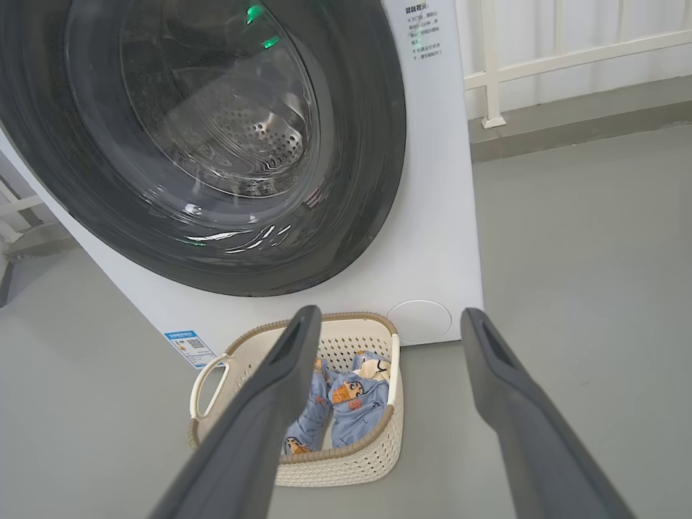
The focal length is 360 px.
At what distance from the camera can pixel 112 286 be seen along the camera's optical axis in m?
1.202

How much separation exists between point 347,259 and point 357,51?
0.230 metres

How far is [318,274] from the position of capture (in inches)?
18.77

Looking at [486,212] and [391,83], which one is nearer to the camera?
[391,83]

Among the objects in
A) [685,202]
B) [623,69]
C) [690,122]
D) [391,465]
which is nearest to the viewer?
[391,465]

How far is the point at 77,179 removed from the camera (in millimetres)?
468

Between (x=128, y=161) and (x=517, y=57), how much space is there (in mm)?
1144

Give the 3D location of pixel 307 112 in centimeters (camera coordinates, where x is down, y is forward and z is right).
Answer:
(-17.4, 42.7, -4.5)

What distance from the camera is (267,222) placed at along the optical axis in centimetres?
49.1

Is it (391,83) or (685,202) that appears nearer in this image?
(391,83)

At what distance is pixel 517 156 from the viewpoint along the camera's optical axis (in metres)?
1.092

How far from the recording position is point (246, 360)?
58.8cm

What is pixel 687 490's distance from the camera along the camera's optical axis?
1.119 ft

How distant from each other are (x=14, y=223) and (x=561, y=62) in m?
2.145

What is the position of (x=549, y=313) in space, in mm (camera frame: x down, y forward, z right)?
(94, 586, 353)

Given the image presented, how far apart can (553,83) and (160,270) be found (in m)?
1.322

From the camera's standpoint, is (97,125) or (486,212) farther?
(486,212)

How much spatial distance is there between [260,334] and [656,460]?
1.822ft

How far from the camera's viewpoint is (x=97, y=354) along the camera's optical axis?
0.918m

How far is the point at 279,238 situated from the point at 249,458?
1.367ft

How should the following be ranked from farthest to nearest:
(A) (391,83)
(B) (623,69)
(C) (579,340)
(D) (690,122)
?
1. (B) (623,69)
2. (D) (690,122)
3. (C) (579,340)
4. (A) (391,83)

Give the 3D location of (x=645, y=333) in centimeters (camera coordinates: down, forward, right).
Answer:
(11.4, 49.8, 45.8)

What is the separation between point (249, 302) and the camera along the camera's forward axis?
0.585 m
